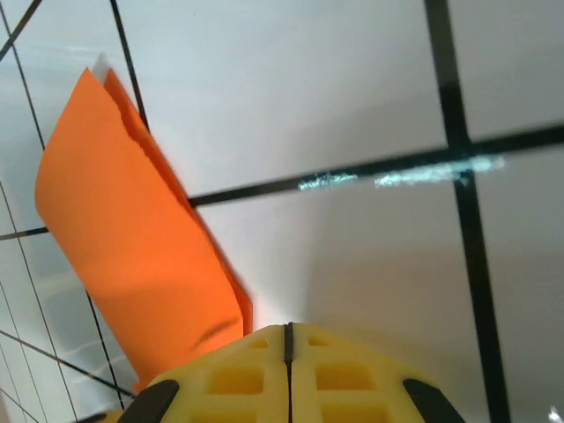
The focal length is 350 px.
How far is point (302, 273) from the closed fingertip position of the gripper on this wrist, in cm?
1.9

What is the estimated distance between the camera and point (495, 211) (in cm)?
6.4

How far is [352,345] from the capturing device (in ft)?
0.25

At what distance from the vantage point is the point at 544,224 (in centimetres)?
6.0

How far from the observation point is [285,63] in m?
0.08

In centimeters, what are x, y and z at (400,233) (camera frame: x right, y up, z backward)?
(2.6, -0.4, -7.7)

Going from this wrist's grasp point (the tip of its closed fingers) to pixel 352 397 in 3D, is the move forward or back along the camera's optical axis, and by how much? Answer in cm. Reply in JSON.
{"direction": "back", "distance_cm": 3.5}

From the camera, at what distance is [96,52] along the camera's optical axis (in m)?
0.13

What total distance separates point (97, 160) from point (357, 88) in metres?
0.12

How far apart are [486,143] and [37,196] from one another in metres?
0.21

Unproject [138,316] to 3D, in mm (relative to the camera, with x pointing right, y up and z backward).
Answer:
(-65, -46, -158)

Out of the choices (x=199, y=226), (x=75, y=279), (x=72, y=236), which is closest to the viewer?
(x=199, y=226)

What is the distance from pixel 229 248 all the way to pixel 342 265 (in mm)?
41

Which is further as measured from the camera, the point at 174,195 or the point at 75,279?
the point at 75,279

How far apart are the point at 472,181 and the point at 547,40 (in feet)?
0.08

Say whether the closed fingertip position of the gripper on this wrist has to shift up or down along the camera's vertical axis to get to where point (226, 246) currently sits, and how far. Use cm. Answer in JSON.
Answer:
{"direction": "up", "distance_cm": 2.4}

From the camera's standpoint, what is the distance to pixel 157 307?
0.479 ft

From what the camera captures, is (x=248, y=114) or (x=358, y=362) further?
(x=248, y=114)

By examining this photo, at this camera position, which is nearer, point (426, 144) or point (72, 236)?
point (426, 144)

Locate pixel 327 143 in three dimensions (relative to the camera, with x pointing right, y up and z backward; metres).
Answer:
(0.011, 0.017, -0.082)

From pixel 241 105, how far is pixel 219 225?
0.04m

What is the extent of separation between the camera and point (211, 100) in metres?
0.10

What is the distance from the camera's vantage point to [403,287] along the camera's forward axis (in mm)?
79

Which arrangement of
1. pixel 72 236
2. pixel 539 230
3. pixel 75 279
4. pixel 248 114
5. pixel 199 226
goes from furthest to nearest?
pixel 75 279, pixel 72 236, pixel 199 226, pixel 248 114, pixel 539 230

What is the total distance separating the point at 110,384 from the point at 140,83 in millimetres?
182

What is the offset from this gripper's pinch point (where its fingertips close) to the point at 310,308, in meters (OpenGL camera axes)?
(0.006, 0.008, -0.005)

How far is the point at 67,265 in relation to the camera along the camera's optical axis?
8.13 inches
